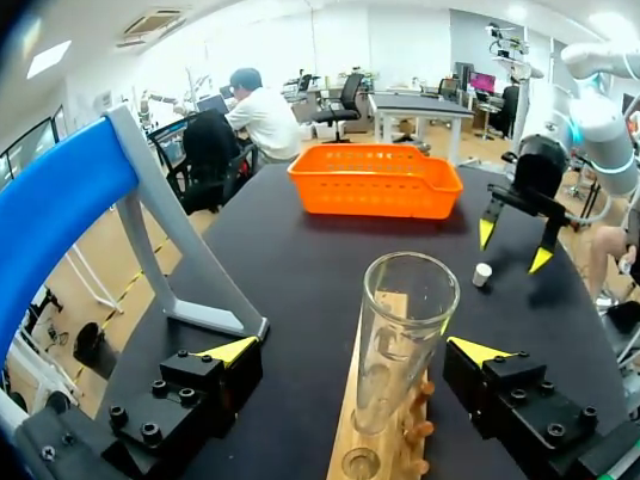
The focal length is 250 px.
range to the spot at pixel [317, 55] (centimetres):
408
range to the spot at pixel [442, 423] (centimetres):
17
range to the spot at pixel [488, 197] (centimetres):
45
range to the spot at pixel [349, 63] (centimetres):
405
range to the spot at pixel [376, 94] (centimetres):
200
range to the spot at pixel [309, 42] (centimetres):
393
